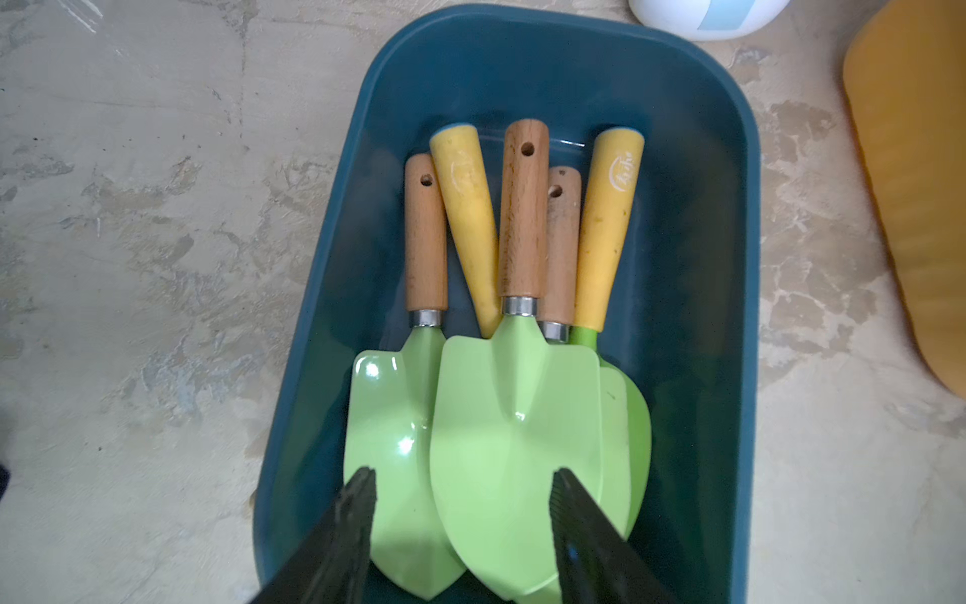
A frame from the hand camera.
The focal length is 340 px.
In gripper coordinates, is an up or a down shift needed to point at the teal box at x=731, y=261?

up

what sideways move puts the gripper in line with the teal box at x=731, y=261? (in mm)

101 to the right

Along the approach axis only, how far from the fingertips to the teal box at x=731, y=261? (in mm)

60

